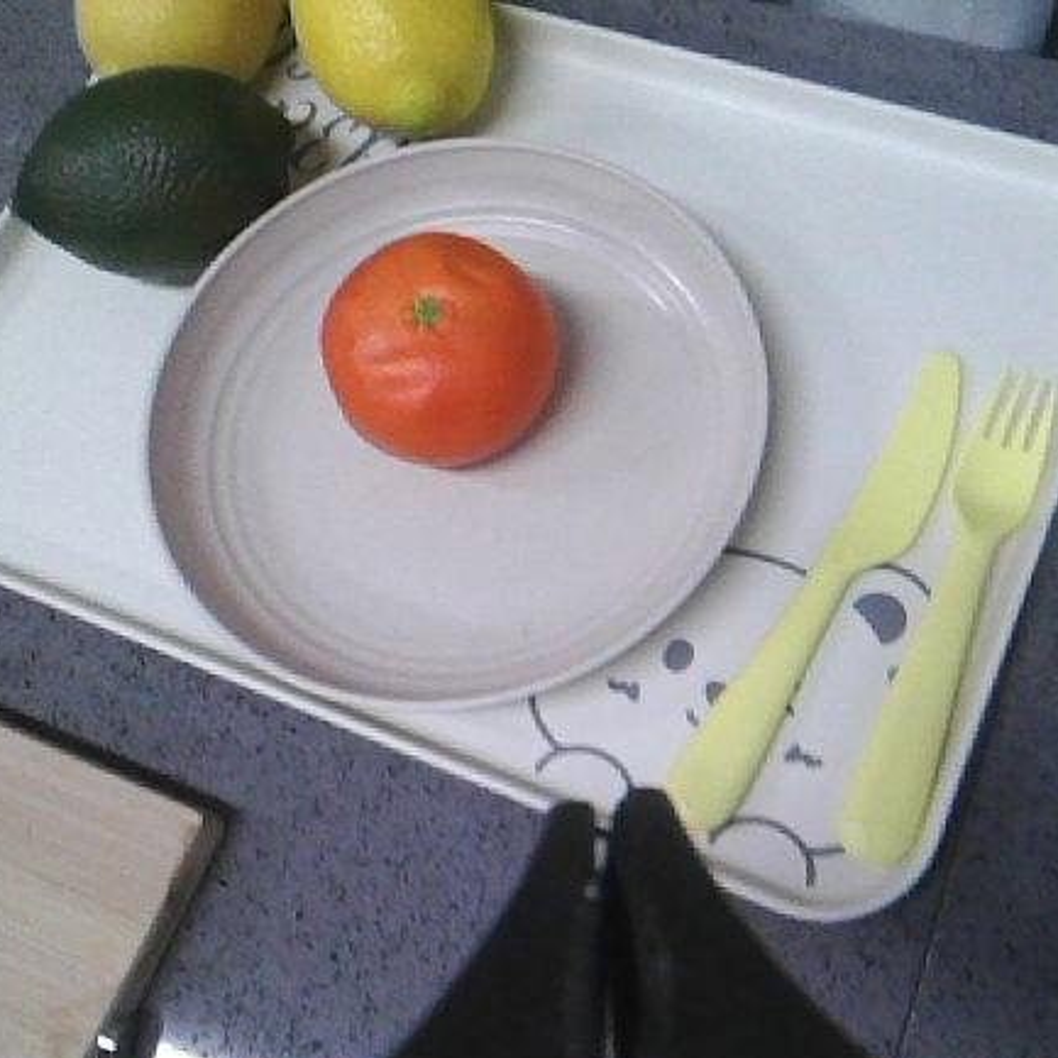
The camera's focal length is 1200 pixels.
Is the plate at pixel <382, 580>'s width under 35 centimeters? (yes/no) Yes.
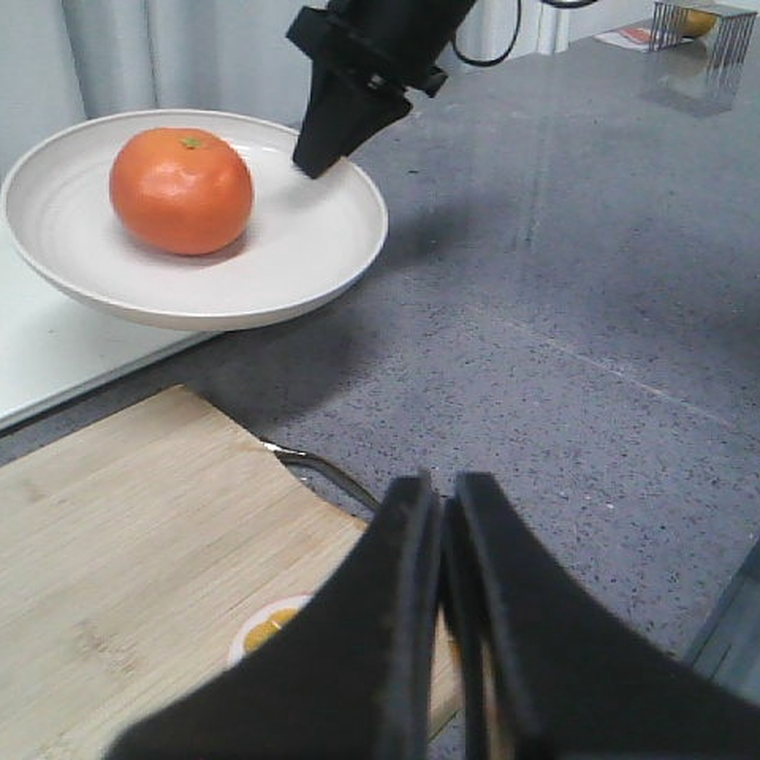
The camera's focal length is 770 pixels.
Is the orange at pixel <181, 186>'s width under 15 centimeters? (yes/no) Yes.
